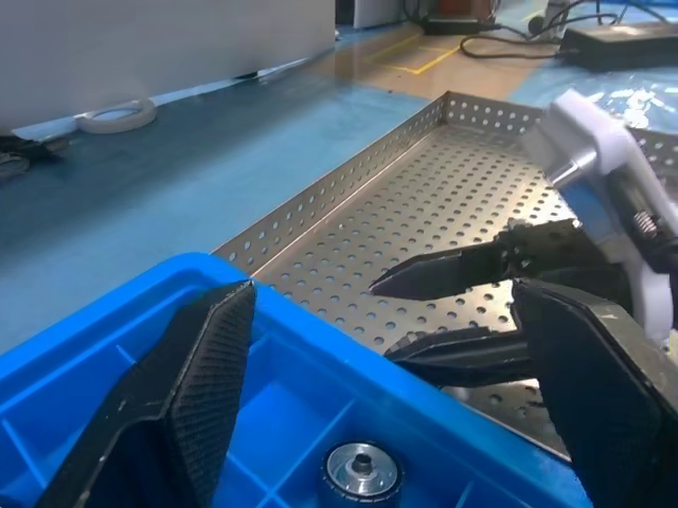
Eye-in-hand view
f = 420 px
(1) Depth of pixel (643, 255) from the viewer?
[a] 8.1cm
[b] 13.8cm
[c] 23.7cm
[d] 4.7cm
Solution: [b]
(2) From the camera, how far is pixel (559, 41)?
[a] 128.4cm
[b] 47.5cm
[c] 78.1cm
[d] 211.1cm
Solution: [c]
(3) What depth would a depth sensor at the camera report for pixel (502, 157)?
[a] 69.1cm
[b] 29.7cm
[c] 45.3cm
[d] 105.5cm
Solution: [c]
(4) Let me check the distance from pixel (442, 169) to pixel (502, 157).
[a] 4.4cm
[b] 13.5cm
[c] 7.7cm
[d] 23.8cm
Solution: [c]
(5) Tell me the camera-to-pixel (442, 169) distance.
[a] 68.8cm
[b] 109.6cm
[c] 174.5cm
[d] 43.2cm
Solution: [d]
